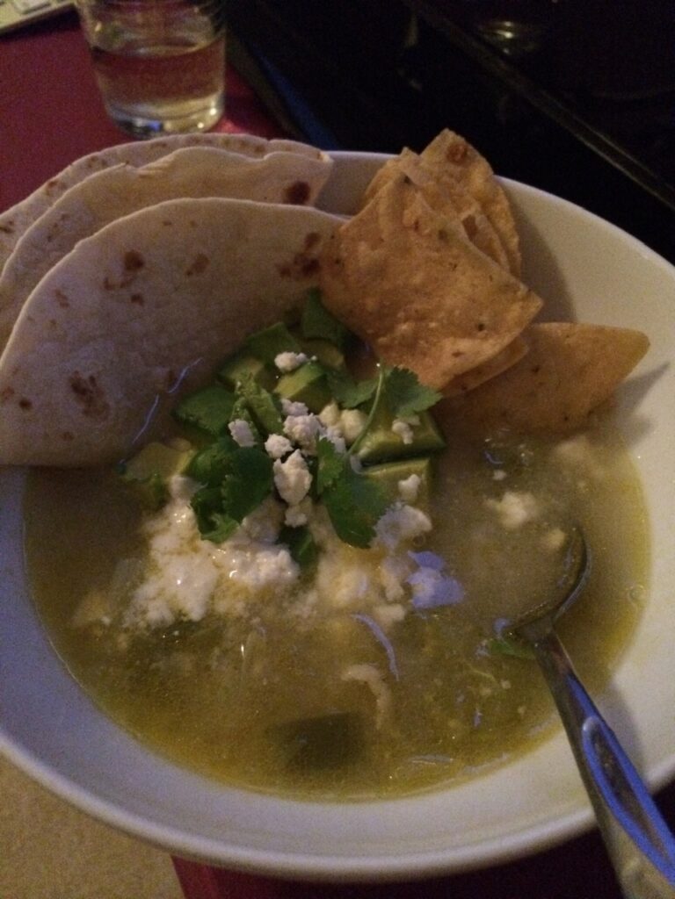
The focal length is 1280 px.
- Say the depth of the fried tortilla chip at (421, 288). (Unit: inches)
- Roughly 16.3 inches.
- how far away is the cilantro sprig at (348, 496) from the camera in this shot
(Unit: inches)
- Roughly 14.7 inches.
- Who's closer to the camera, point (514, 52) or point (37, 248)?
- Point (37, 248).
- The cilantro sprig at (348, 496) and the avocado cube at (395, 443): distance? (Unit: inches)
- Roughly 1.5 inches.
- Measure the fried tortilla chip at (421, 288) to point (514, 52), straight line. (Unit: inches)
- Roughly 4.3 inches.
